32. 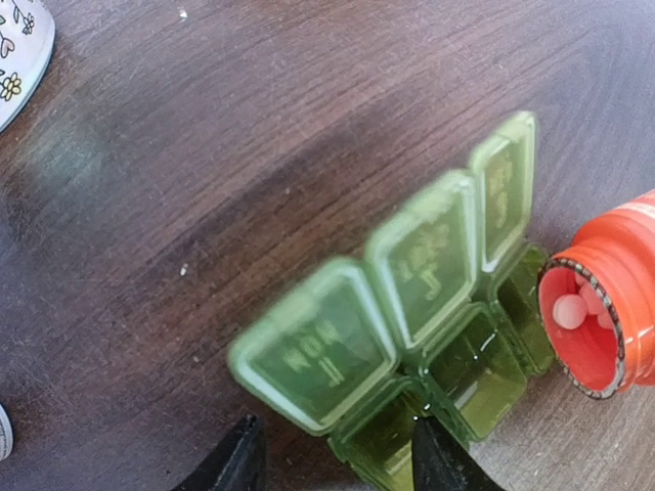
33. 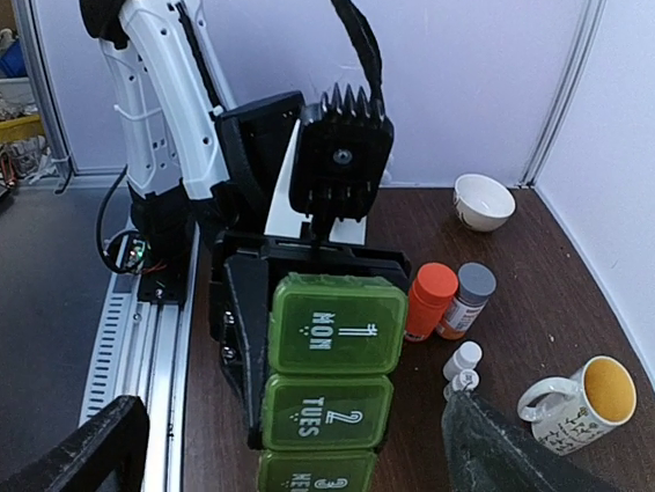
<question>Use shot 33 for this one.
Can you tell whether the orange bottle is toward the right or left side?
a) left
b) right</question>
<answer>b)</answer>
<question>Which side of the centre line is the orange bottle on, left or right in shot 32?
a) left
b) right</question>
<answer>b)</answer>
